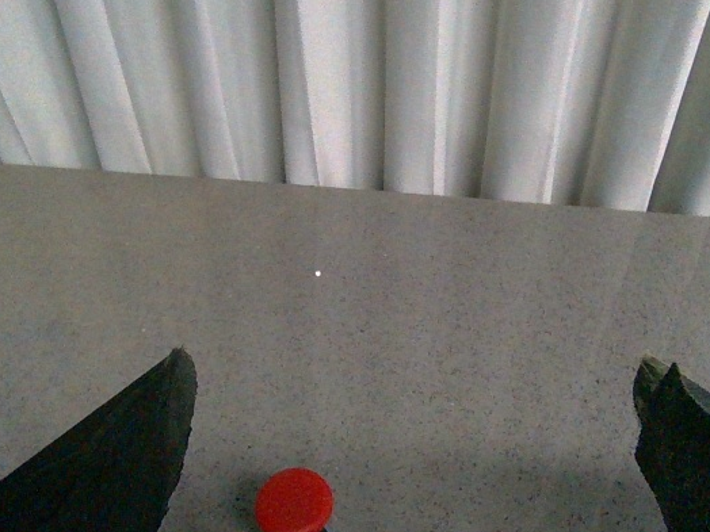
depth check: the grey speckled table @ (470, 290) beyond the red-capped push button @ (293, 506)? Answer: Yes.
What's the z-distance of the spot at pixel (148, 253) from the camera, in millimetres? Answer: It's roughly 614mm from the lens.
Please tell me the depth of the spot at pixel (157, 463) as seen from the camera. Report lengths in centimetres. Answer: 8.6cm or so.
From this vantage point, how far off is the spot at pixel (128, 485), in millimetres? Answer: About 78mm.
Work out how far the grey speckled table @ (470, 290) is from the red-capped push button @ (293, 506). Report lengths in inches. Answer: 13.0in or so.
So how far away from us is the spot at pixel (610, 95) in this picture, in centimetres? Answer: 63.4cm, roughly.
